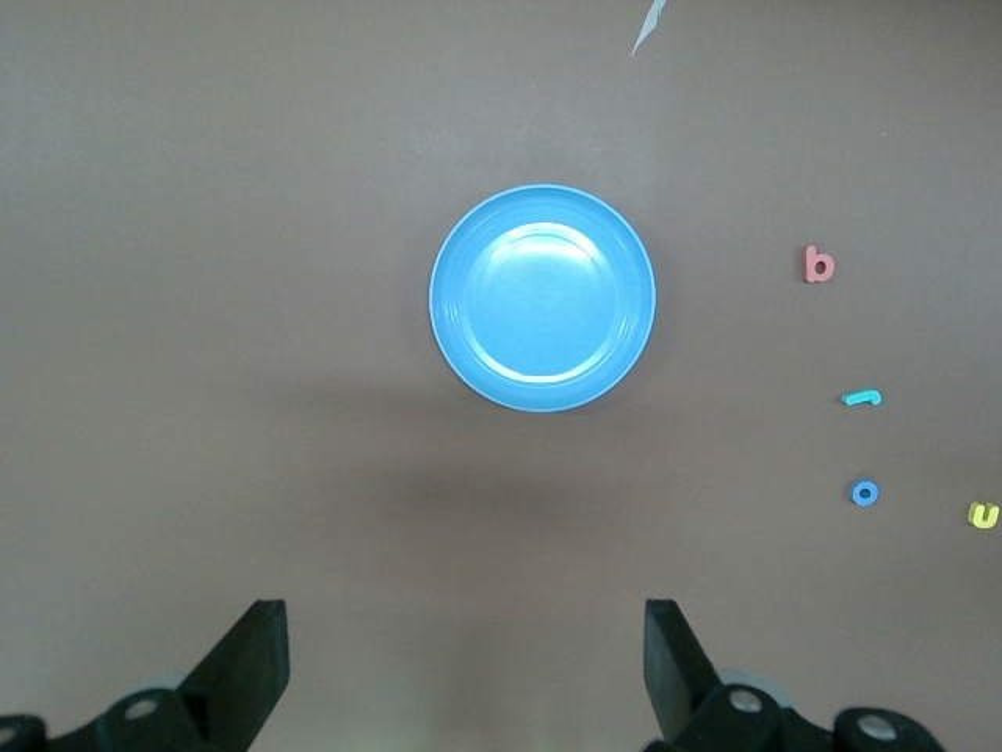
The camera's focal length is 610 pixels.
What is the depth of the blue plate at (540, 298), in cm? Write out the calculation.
Physical size ≈ 20.0 cm
Opposite edges: (428, 299), (656, 299)
Size in pixels = 656 − 428 = 228 px
Distance from the camera = focal length × physical size ÷ size in pixels = 610 × 20.0 ÷ 228 = 53.5 cm
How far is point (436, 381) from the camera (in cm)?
56.3
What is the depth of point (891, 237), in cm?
54.4
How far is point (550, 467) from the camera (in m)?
0.578
